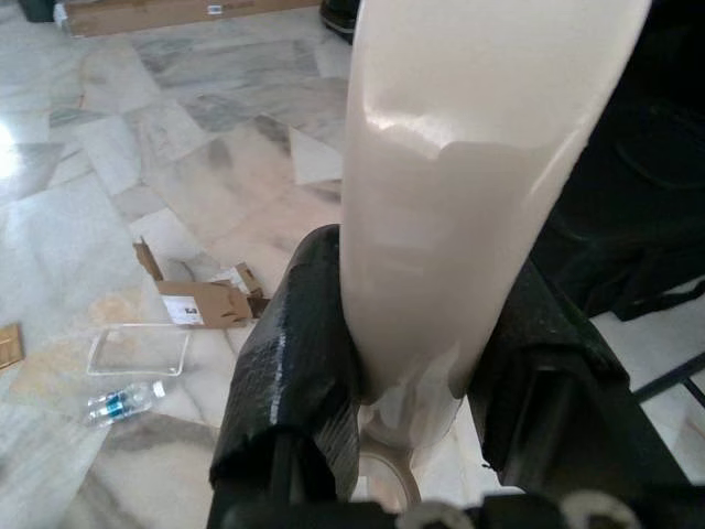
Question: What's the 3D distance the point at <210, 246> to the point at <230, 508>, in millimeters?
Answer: 981 mm

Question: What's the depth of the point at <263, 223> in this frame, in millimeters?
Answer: 1057 mm

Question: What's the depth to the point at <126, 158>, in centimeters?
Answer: 119.7 cm

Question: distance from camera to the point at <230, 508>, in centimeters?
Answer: 7.8 cm

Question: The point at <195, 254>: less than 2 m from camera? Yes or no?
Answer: Yes

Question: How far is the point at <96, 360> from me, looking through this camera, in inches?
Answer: 32.8 in

